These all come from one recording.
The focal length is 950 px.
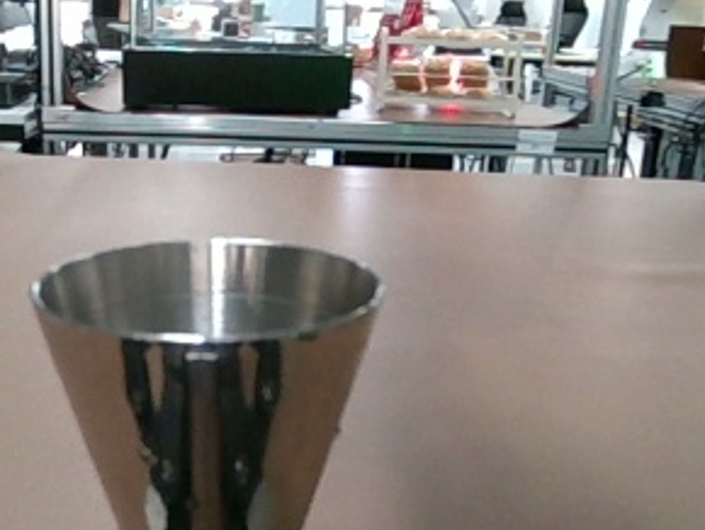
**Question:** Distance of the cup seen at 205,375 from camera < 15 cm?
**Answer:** yes

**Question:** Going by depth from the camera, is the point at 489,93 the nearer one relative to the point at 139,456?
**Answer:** no

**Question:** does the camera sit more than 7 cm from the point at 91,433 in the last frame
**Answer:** yes

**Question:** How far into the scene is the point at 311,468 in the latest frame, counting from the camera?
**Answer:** 11.5 cm

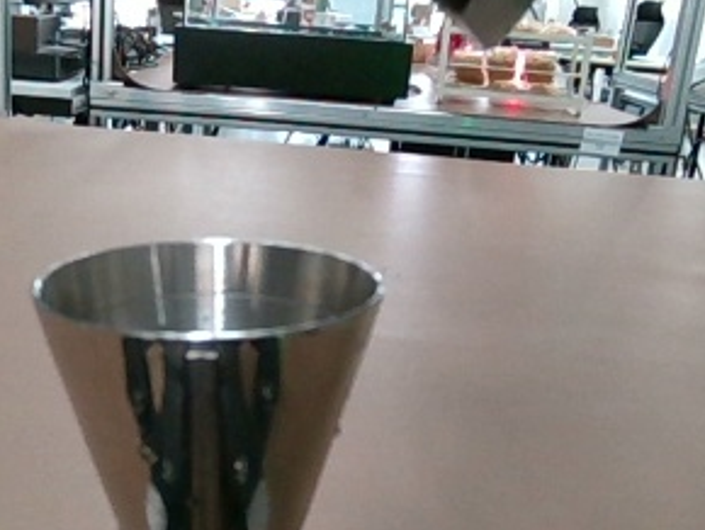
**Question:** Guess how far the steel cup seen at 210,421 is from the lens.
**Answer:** 10.3 cm

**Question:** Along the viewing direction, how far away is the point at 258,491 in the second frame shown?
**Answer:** 10.9 cm

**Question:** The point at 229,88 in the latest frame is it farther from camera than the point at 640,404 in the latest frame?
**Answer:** yes

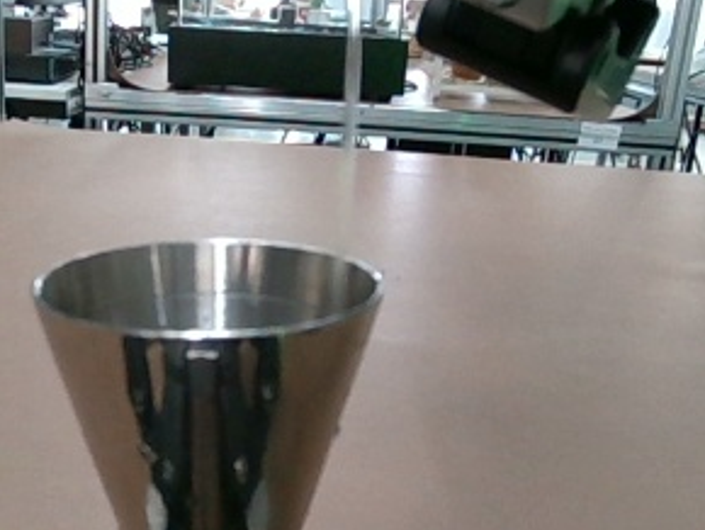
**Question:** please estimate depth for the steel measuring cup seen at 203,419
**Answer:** 10.5 cm

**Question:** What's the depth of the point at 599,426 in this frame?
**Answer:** 49.0 cm

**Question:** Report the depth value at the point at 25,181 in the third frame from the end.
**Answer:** 116.2 cm

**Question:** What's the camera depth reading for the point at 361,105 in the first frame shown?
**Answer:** 222.7 cm

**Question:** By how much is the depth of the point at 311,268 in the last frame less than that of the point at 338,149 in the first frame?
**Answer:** 186.6 cm

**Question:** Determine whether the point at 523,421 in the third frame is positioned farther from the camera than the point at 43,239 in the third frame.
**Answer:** no

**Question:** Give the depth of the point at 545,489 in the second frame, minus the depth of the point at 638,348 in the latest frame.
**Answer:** -19.5 cm

